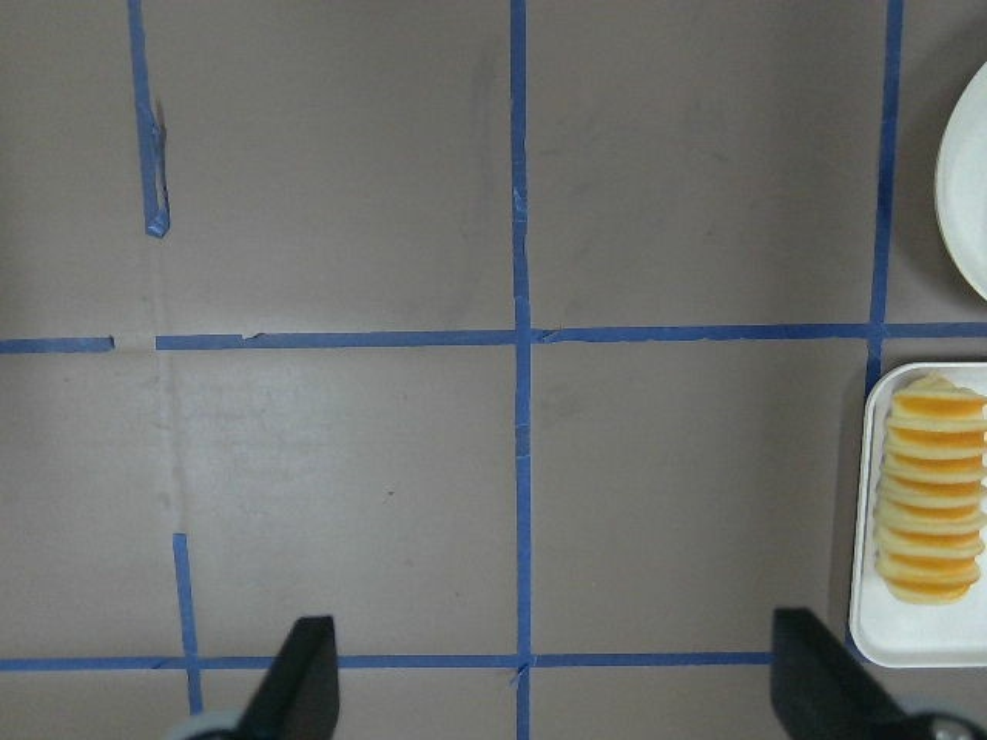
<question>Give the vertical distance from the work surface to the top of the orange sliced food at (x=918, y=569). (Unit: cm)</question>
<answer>4.0 centimetres.</answer>
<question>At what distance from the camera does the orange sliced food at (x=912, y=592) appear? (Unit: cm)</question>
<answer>47.8 centimetres.</answer>
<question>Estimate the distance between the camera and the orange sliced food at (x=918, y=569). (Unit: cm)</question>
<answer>47.1 centimetres.</answer>
